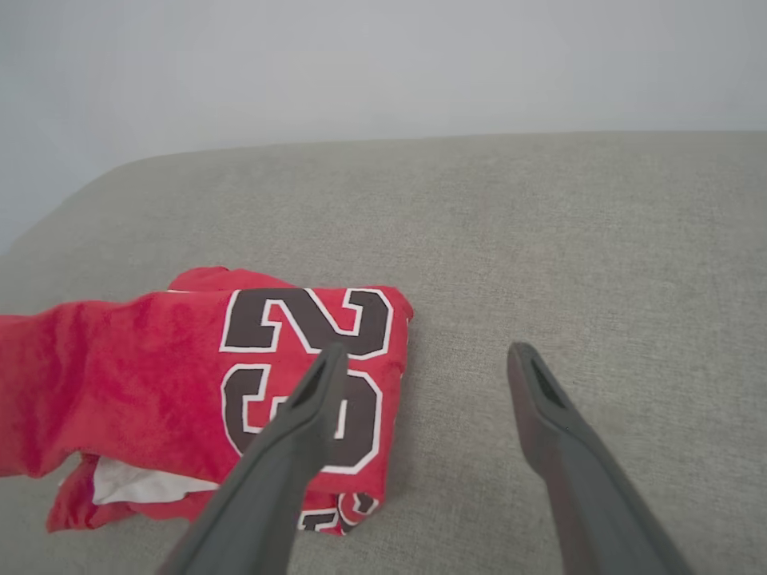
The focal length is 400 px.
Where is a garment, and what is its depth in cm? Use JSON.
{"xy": [144, 384], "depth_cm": 19.0}
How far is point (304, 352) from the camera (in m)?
0.185
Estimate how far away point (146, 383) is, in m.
0.191
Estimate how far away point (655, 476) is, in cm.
16.8
